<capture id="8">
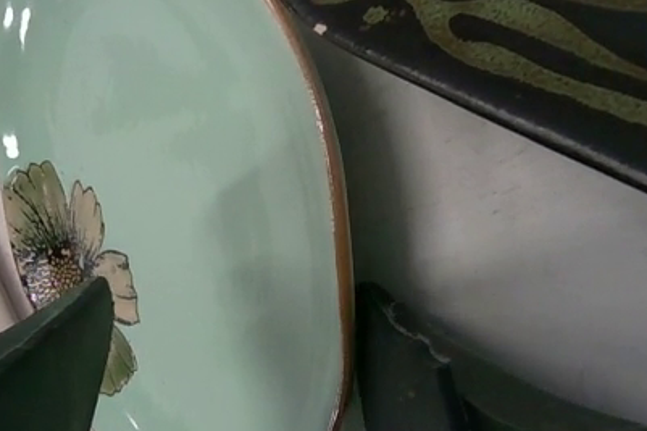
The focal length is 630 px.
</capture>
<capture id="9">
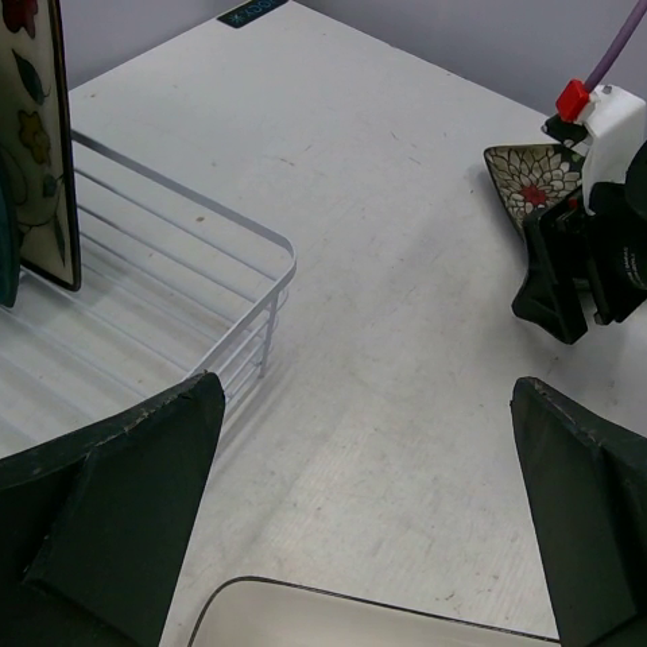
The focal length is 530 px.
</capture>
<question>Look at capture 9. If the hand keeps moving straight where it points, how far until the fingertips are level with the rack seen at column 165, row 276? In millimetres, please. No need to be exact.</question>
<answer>218 mm more.</answer>
